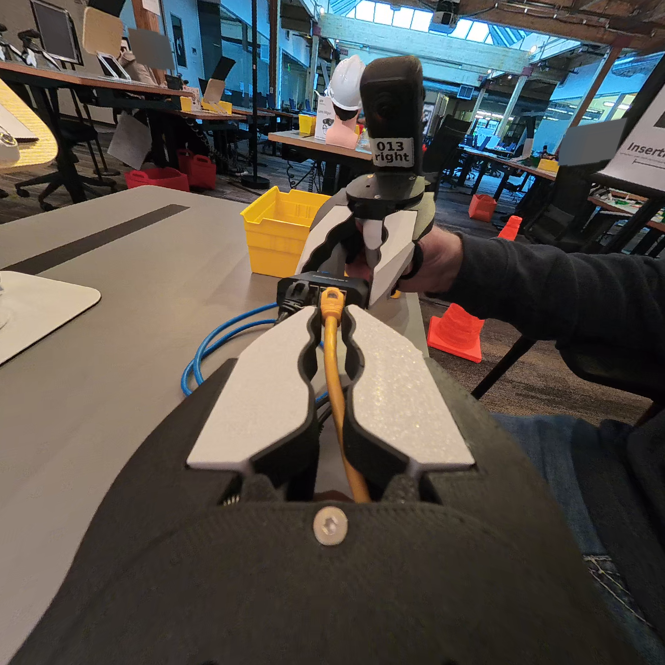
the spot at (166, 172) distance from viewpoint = 256.6 cm
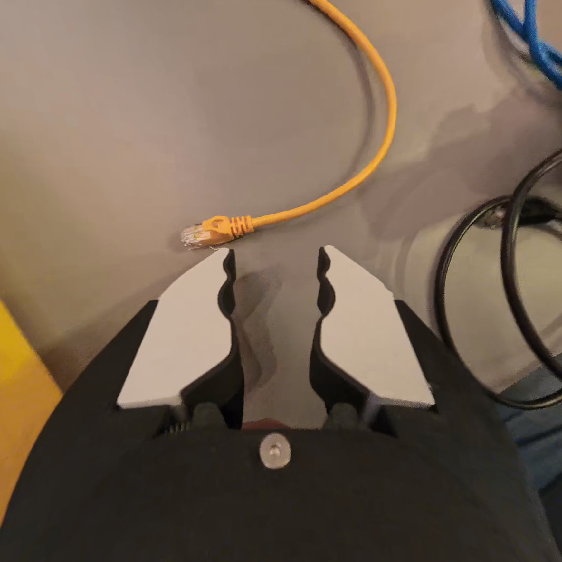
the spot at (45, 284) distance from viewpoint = 14.0 cm
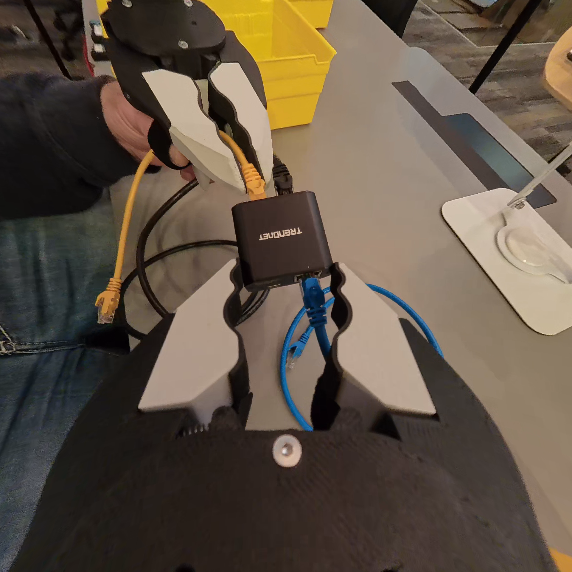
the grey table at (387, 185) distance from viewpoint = 39.0 cm
